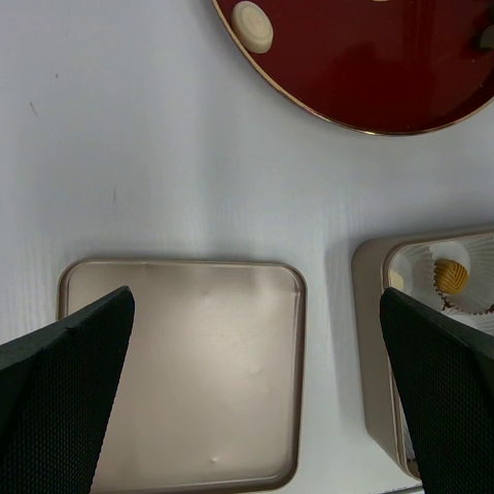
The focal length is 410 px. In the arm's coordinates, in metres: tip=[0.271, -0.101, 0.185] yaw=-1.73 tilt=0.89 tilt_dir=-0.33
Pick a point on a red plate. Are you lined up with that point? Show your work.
Red plate: pixel (393, 66)
Spot straight below the gripper: (214, 270)
Offset right in the image ≈ 0.149 m
Offset up in the image ≈ 0.170 m
Image right, in the arm's axes = (cos(yaw), sin(yaw)) = (cos(-1.73), sin(-1.73)) = (-0.159, -0.987)
Image up, in the arm's axes = (-sin(yaw), cos(yaw)) = (0.987, -0.159)
Move = offset right * image right + offset up * image up = 0.149 * (-0.159, -0.987) + 0.170 * (0.987, -0.159) = (0.144, -0.174) m
Target = tip + move = (0.271, -0.101) + (0.144, -0.174) = (0.415, -0.275) m
Distance to move = sqrt(0.144^2 + (-0.174)^2) = 0.226 m
Lined up (within 0.02 m)? 0.226 >= 0.02, so no
